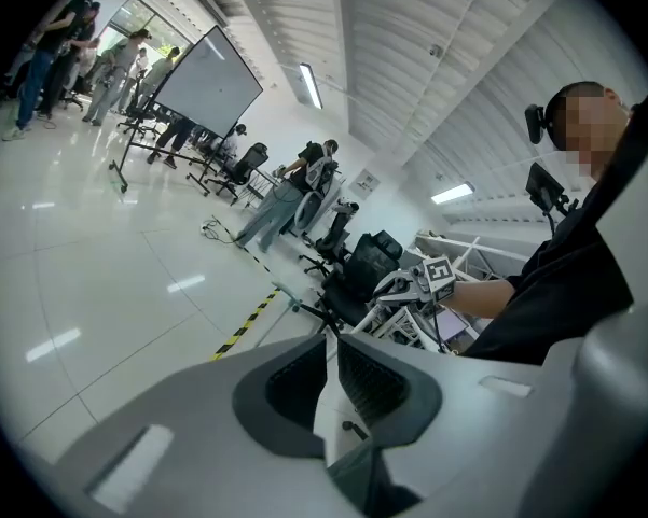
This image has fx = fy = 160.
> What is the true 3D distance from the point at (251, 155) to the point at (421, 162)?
Approximately 324.1 cm.
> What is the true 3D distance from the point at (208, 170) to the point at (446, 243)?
Approximately 491.1 cm.
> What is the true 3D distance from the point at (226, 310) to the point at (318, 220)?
Approximately 301.0 cm.
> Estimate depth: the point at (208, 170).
Approximately 282.0 cm.
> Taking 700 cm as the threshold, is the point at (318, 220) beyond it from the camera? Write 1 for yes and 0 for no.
0
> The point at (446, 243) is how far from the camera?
Approximately 242.0 cm.
